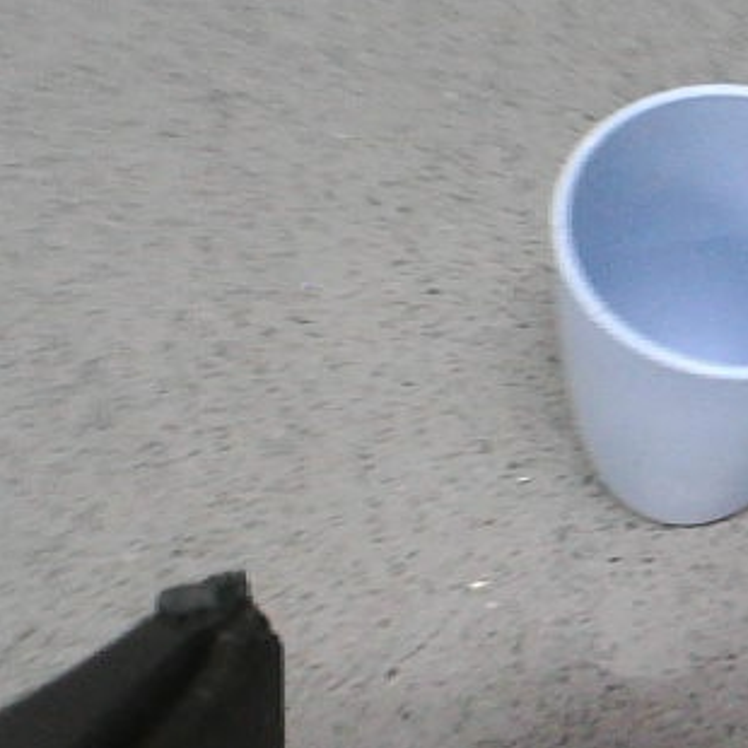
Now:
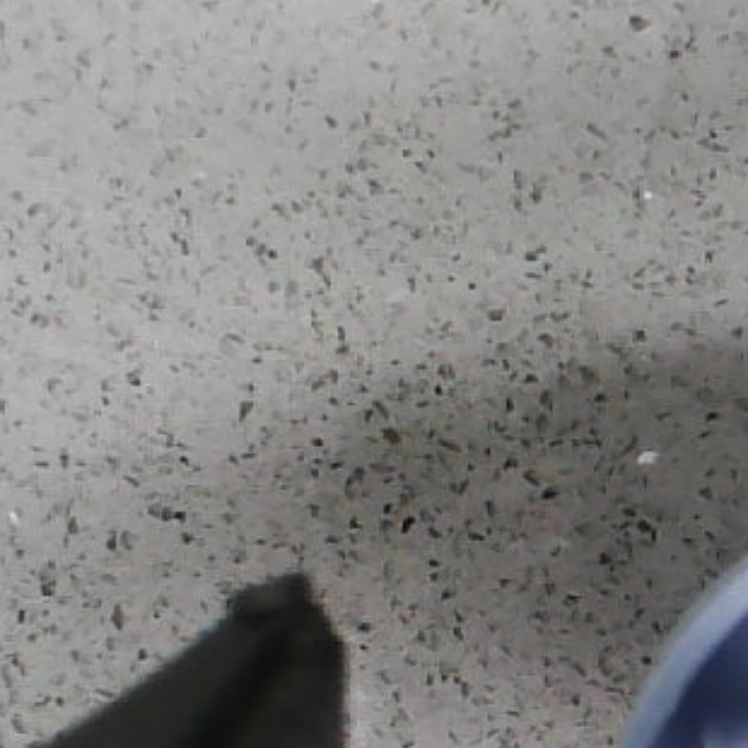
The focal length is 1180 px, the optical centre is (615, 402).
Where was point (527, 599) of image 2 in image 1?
[504, 376]
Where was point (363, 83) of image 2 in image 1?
[434, 132]
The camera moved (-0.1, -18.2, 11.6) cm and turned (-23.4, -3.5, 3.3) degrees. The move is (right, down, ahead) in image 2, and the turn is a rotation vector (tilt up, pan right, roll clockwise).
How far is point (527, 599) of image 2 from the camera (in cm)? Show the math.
Match in image 1: (504, 376)
Lens distortion: small
Corrected for the turn = (504, 376) rotated by (23.4, 3.5, -3.3) degrees = (554, -133)
Parallax in y = -133 − 599 = -732 px
Pixels from centre = -133 − 402 = -535 px
Depth = (focal length × move down − pixels from centre × move ahead) / parallax = (1180 × (-18.2) − (-535) × 11.6) / (-732) = (-21476 − (-6206)) / (-732) = -15270 / (-732) = 20.9 cm
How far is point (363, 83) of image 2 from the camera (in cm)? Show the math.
Match in image 1: (434, 132)
Lens distortion: small
Corrected for the turn = (434, 132) rotated by (23.4, 3.5, -3.3) degrees = (445, -446)
Parallax in y = -446 − 83 = -529 px
Pixels from centre = -446 − 402 = -848 px
Depth = (focal length × move down − pixels from centre × move ahead) / parallax = (1180 × (-18.2) − (-848) × 11.6) / (-529) = (-21476 − (-9836.8)) / (-529) = -11639.2 / (-529) = 22.0 cm
